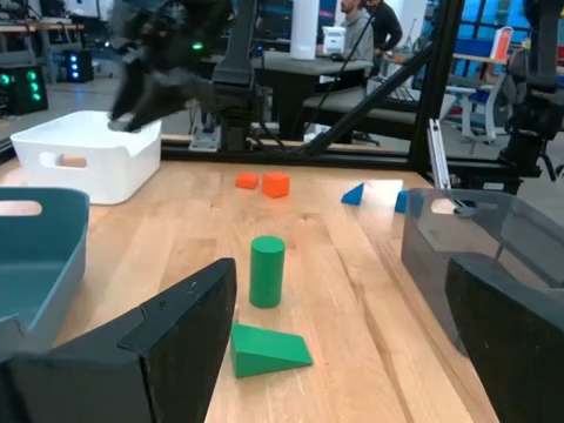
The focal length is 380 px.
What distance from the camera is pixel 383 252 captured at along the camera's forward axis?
0.453m

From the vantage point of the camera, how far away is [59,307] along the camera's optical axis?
293 millimetres

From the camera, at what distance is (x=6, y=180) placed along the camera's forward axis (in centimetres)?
55.3

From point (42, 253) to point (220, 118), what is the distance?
408mm

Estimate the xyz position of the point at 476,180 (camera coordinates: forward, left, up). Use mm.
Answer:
(758, -400, 64)

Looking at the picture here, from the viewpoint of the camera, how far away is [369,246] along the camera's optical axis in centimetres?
46.2

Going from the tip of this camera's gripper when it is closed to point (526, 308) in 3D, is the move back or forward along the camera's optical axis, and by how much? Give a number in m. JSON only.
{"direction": "back", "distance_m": 0.038}

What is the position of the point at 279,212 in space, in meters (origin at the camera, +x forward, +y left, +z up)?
(0.533, 0.003, -0.001)

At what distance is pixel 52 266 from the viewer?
0.372 meters

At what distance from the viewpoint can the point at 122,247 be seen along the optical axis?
0.422m

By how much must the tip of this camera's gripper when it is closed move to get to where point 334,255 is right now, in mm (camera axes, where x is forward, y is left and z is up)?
(328, -44, -31)

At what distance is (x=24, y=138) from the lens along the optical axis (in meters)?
0.488

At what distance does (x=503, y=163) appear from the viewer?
0.771 meters

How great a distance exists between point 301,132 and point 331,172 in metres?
0.368

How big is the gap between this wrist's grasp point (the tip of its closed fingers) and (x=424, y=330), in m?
0.262

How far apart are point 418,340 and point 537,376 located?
0.273 meters

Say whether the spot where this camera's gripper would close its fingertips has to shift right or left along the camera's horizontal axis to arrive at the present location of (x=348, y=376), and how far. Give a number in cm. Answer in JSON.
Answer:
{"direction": "right", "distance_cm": 3.3}

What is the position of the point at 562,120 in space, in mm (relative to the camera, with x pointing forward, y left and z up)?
(696, -539, 175)

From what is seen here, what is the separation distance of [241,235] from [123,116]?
21.4 centimetres

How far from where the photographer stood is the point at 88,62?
4642mm

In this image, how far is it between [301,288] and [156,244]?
173 mm

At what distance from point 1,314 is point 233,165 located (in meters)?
0.435

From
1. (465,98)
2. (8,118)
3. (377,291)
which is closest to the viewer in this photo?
(377,291)

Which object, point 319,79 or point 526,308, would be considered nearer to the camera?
point 526,308

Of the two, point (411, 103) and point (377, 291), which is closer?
point (377, 291)

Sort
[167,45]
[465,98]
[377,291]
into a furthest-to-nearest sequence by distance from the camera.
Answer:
[465,98] > [167,45] > [377,291]

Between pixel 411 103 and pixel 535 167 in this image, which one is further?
pixel 411 103
